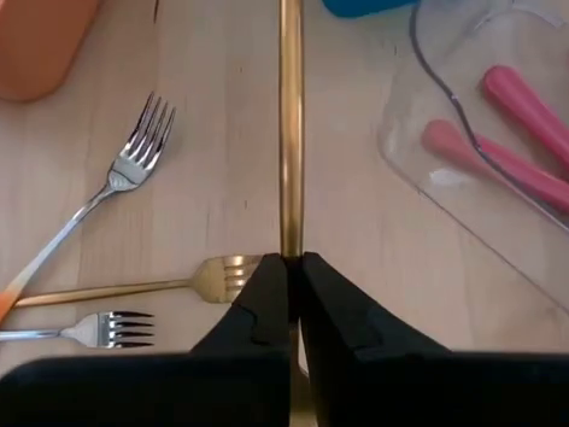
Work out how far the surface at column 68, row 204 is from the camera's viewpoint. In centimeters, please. Approximately 24.4 cm.
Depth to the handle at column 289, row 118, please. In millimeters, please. Roughly 102 mm from the viewpoint.
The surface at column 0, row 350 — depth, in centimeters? It's roughly 22.4 cm from the lens.
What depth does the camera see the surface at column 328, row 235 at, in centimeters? Around 24.1 cm.
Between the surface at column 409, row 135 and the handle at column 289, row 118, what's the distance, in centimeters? I'd say 17.2 cm.
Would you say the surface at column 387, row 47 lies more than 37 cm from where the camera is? No
